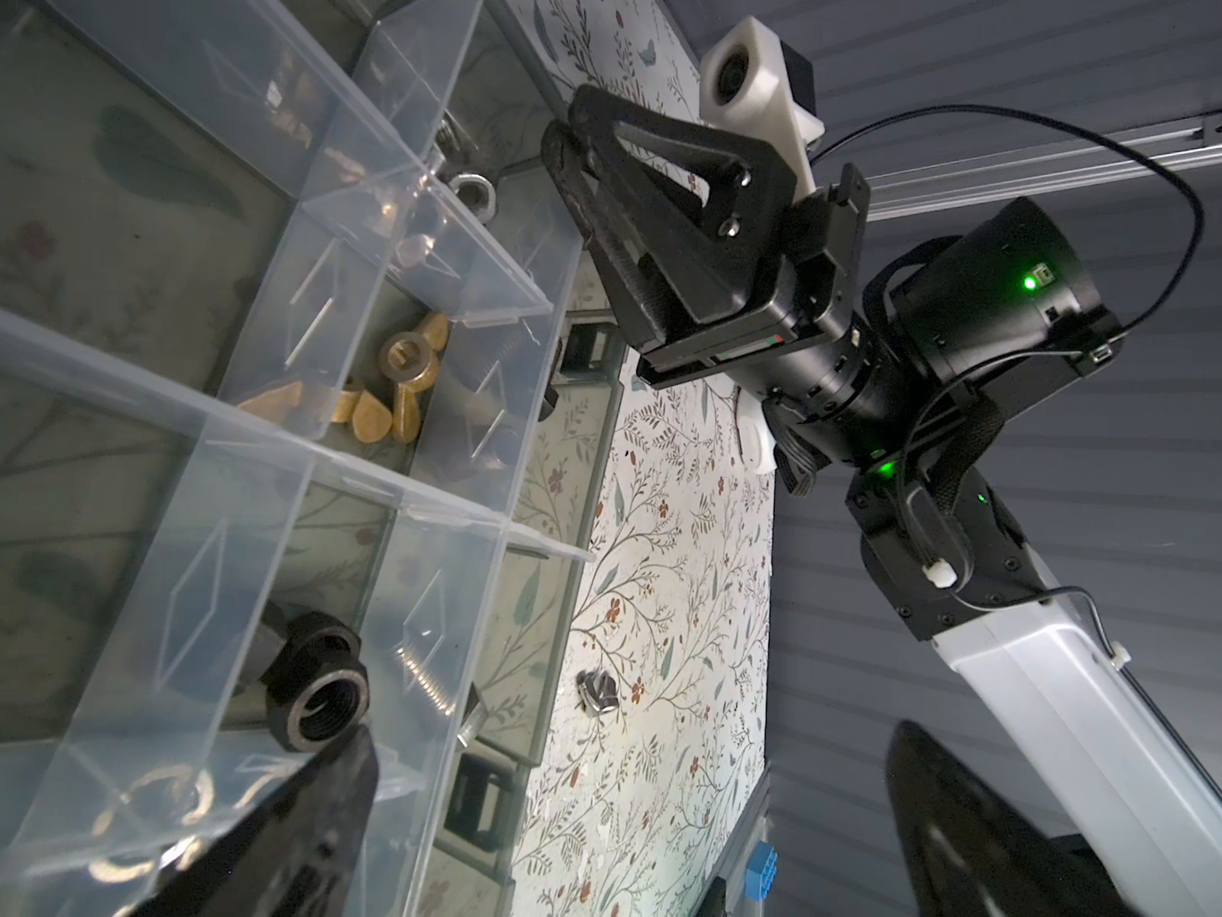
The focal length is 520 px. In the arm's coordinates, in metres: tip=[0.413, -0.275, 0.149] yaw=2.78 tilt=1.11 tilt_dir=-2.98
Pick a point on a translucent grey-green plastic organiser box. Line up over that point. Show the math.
Translucent grey-green plastic organiser box: pixel (77, 785)
Spot straight below the gripper: (291, 650)
Error right in the image ≈ -0.043 m
Error up in the image ≈ -0.013 m
Image right, in the arm's axes = (cos(yaw), sin(yaw)) = (cos(2.78), sin(2.78)) = (-0.935, 0.354)
Image up, in the arm's axes = (-sin(yaw), cos(yaw)) = (-0.354, -0.935)
Move = error right * image right + error up * image up = -0.043 * (-0.935, 0.354) + (-0.013) * (-0.354, -0.935) = (0.045, -0.003) m
New position = tip + move = (0.413, -0.275) + (0.045, -0.003) = (0.458, -0.278) m
Length of the move = sqrt(0.045^2 + (-0.003)^2) = 0.045 m
Lined up before moving (within 0.02 m)? 0.045 >= 0.02, so no
